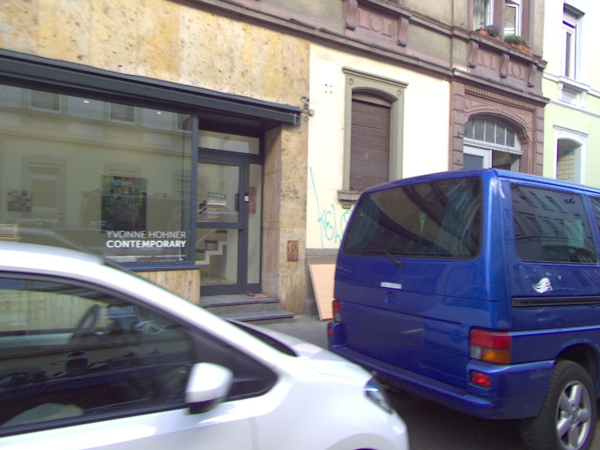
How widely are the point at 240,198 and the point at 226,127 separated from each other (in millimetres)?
1092

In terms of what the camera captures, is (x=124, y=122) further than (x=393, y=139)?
Yes

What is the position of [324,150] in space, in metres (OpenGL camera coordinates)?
(0.40, 1.17, -6.73)

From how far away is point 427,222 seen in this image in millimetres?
2942

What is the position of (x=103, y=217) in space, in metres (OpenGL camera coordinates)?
(-4.68, 0.17, -9.60)

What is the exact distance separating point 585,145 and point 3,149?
14.4 metres

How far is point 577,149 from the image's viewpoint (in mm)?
11179

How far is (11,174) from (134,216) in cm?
268

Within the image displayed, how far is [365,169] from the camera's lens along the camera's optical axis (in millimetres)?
7446

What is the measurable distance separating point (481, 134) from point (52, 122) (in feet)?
31.7

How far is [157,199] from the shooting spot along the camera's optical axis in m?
10.4

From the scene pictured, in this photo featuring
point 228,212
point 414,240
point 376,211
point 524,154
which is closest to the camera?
point 414,240

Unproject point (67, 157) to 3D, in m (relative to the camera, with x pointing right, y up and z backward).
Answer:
(-5.39, 1.50, -9.31)

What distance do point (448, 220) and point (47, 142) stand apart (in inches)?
368

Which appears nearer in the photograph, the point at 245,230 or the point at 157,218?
the point at 245,230

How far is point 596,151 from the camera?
1170 cm

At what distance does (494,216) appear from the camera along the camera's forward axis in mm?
2632

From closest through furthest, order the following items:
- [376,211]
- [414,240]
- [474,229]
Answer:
[474,229], [414,240], [376,211]

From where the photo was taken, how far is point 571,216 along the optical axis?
3.17 m

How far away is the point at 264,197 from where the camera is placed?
21.9ft

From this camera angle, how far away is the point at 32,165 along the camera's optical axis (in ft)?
29.3

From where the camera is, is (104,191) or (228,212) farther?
(104,191)

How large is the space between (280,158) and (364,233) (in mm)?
3131
